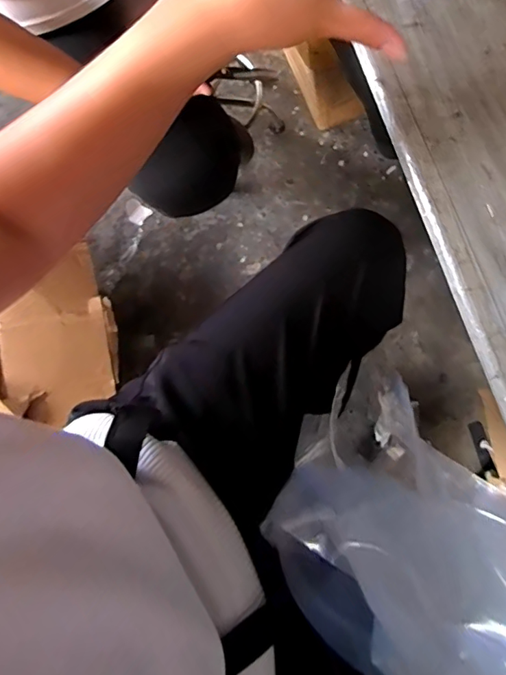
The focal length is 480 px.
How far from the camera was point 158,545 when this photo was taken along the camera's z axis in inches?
15.69

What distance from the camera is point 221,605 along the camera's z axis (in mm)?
413

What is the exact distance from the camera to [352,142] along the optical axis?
106.1 centimetres

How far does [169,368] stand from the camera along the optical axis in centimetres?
52.7

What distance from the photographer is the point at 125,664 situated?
301mm

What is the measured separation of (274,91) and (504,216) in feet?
3.307

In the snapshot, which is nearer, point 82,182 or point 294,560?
point 82,182

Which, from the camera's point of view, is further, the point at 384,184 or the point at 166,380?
the point at 384,184

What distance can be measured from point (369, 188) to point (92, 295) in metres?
0.629

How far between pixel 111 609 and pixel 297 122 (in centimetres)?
104.9

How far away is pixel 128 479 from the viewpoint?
0.417m

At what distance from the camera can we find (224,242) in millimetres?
1124

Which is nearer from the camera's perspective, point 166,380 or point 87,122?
point 87,122

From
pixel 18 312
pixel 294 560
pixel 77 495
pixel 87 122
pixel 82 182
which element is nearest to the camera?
pixel 87 122

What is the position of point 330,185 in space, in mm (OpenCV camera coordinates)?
(188, -370, 1073)

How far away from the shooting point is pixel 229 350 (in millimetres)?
522

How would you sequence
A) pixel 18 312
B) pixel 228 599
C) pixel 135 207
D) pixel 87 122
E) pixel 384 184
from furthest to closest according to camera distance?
pixel 135 207 > pixel 384 184 > pixel 18 312 > pixel 228 599 > pixel 87 122

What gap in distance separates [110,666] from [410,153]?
334mm

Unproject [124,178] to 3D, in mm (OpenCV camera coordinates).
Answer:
(-88, -115, 332)

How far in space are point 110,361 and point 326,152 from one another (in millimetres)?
659

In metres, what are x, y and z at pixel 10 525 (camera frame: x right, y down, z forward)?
(-0.114, 0.084, 0.283)

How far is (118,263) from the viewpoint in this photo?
1150 mm

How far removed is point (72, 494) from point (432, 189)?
11.75 inches
